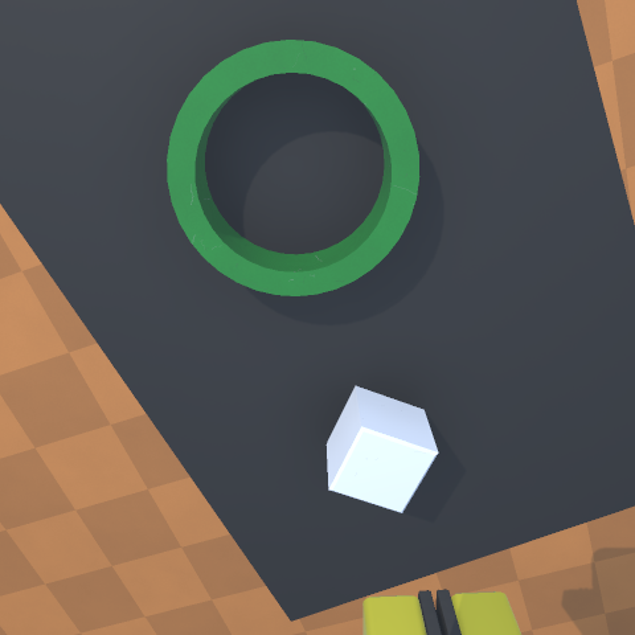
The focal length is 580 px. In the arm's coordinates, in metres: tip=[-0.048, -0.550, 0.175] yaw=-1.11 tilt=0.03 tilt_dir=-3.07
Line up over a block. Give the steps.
Block: pixel (380, 450)
Where the gripper would land: (354, 267)
Error right in the picture ≈ 0.010 m
Error up in the picture ≈ -0.082 m
Picture right, in the arm's axes = (cos(yaw), sin(yaw)) = (cos(-1.11), sin(-1.11)) = (0.445, -0.896)
Picture up, in the arm's axes = (-sin(yaw), cos(yaw)) = (0.896, 0.445)
Move = error right * picture right + error up * picture up = 0.010 * (0.445, -0.896) + (-0.082) * (0.896, 0.445) = (-0.069, -0.045) m
Goal = tip + move = (-0.048, -0.550) + (-0.069, -0.045) = (-0.117, -0.595) m
Distance to move = sqrt((-0.069)^2 + (-0.045)^2) = 0.082 m
Lined up before the move (within 0.02 m)? 0.082 >= 0.02, so no
